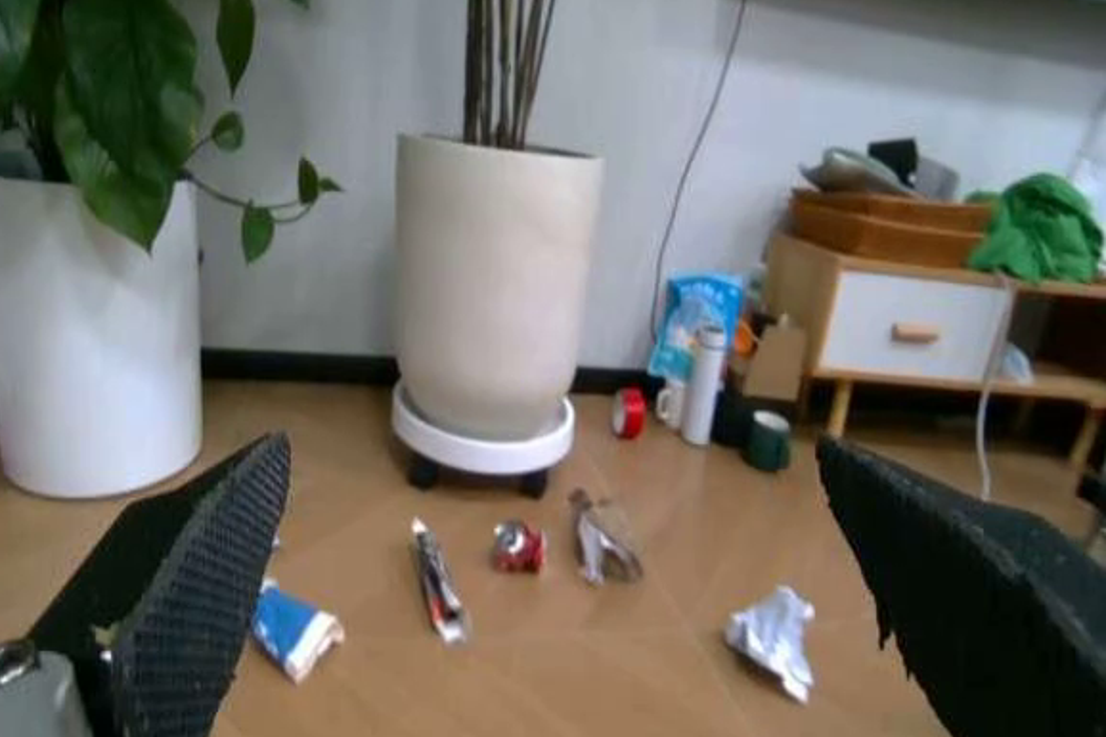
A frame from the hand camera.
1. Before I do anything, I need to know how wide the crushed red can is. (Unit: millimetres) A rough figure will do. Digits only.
84
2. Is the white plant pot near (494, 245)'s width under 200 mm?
No
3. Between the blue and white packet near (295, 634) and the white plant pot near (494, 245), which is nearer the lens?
blue and white packet
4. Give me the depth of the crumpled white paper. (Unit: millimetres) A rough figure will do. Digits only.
914
